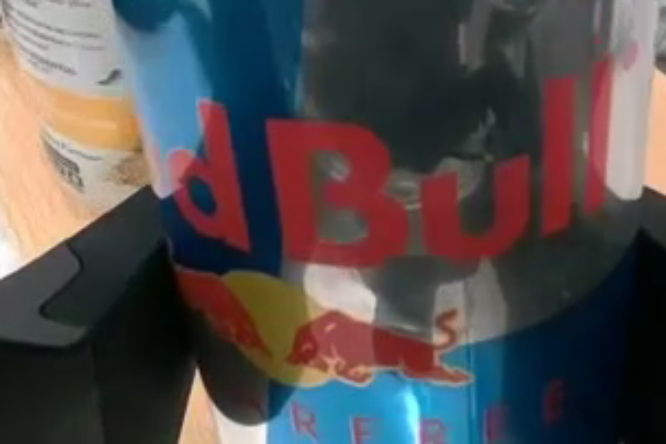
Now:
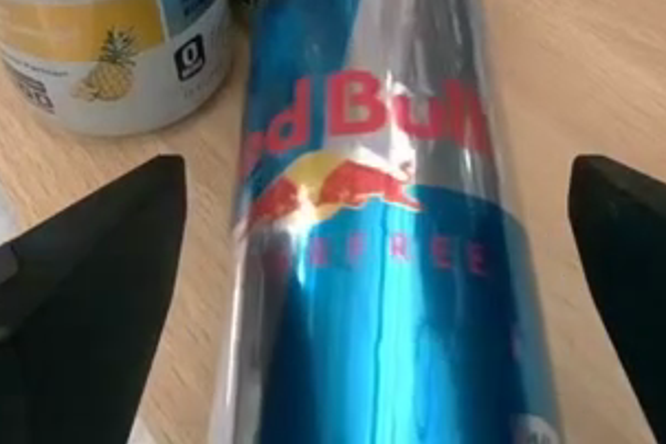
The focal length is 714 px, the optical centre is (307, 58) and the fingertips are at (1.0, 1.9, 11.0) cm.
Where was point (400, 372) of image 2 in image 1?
out of view
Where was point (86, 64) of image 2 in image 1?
[121, 153]
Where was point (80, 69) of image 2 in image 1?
[114, 156]
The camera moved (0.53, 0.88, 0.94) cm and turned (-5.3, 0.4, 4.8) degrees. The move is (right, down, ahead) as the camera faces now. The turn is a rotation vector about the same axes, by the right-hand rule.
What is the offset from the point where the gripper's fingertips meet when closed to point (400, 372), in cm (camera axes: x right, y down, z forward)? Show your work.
Same point in image 1: out of view, so can't triangulate
Estimated depth ≈ 8.6 cm
Right of the camera = (x - centre x) · depth / focal length = (400 - 307) · 8.6 / 714 = 1.1 cm
Down from the camera = (y - centre y) · depth / focal length = (372 - 58) · 8.6 / 714 = 3.8 cm
Offset = (right, down, depth) - fingertips = (1.1, 3.8, 8.6) - (1.0, 1.9, 11.0) = (0.1, 1.9, -2.4) cm
Between the fingers? maybe
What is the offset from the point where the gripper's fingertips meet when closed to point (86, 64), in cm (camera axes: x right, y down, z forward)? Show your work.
Same point in image 1: (121, 153)
Lens distortion: small
Without the rotation = (121, 153) rotated by (5.3, -0.4, -4.8) degrees = (123, 102)
Disparity in y = 102 - 64 = 38 px
Pixels from centre = 102 - 58 = 44 px
Depth = (focal length · move down - pixels from centre · move ahead) / disparity = (714 · 0.88 - 44 · 0.94) / 38 = (628.32 - 41.36) / 38 = 586.96 / 38 = 15.4 cm
Right of the camera = (x - centre x) · depth / focal length = (86 - 307) · 15.4 / 714 = -4.8 cm
Down from the camera = (y - centre y) · depth / focal length = (64 - 58) · 15.4 / 714 = 0.1 cm
Offset = (right, down, depth) - fingertips = (-4.8, 0.1, 15.4) - (1.0, 1.9, 11.0) = (-5.8, -1.8, 4.4) cm
Between the fingers? no
